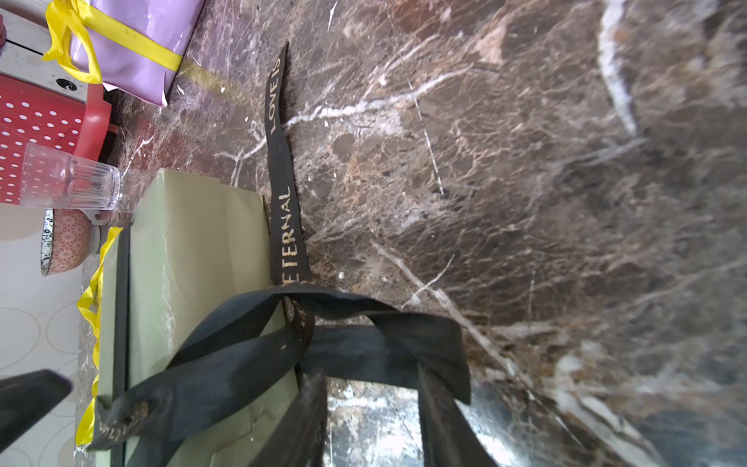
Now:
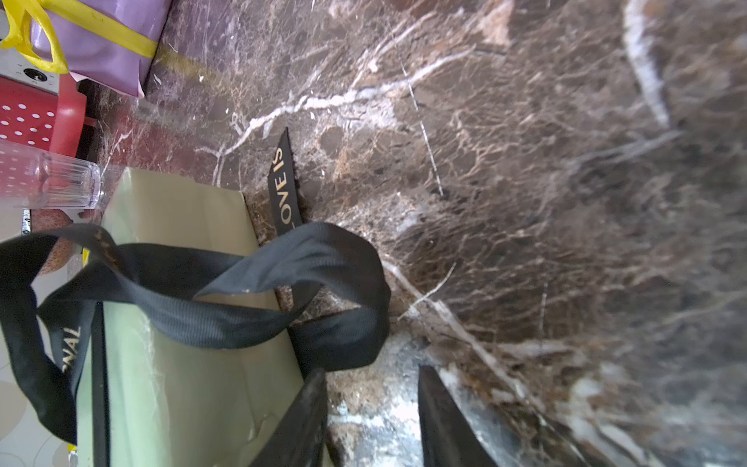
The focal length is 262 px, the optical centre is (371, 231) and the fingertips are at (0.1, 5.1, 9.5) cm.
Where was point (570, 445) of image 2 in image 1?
[555, 417]
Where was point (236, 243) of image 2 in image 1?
[252, 242]
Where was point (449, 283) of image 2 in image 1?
[448, 273]
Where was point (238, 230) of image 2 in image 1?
[255, 229]
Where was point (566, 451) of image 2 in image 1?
[552, 422]
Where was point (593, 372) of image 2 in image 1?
[574, 349]
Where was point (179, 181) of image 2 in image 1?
[206, 181]
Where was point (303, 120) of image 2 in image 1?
[318, 128]
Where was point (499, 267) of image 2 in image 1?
[493, 258]
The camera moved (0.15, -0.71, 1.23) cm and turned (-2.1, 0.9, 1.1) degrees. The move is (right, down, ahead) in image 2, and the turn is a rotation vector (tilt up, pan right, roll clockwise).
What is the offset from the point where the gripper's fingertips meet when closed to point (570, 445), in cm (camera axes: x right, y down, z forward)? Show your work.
Match in image 1: (555, 417)
Lens distortion: small
With the camera's turn undone = (555, 417) rotated by (2.1, -0.9, -1.1) degrees = (548, 398)
Disparity in y = 398 - 445 = -47 px
Pixels from centre = 398 - 231 = 167 px
Depth = (focal length * move down - pixels from centre * move ahead) / disparity = (262 * (-0.71) - 167 * 1.23) / (-47) = (-186.02 - 205.41) / (-47) = -391.43 / (-47) = 8.3 cm
Right of the camera ≈ 6.4 cm
Down from the camera ≈ 6.4 cm
From the fingertips = (right, down, depth) - fingertips = (6.4, 6.4, 8.3) - (0.1, 5.1, 9.5) = (6.3, 1.3, -1.2) cm
If I closed now, would that point be between the fingertips? no
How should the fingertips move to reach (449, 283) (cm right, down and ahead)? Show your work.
Match in image 1: (448, 273)
Lens distortion: small
With the camera's turn undone = (448, 273) rotated by (2.1, -0.9, -1.1) degrees = (444, 262)
Disparity in y = 262 - 283 = -21 px
Pixels from centre = 262 - 231 = 31 px
Depth = (focal length * move down - pixels from centre * move ahead) / disparity = (262 * (-0.71) - 31 * 1.23) / (-21) = (-186.02 - 38.13) / (-21) = -224.15 / (-21) = 10.7 cm
Right of the camera = (x - centre x) * depth / focal length = (449 - 371) * 10.7 / 262 = 3.2 cm
Down from the camera = (y - centre y) * depth / focal length = (283 - 231) * 10.7 / 262 = 2.1 cm
From the fingertips = (right, down, depth) - fingertips = (3.2, 2.1, 10.7) - (0.1, 5.1, 9.5) = (3.1, -3.0, 1.2) cm
If I closed now, would that point be between the fingertips? no
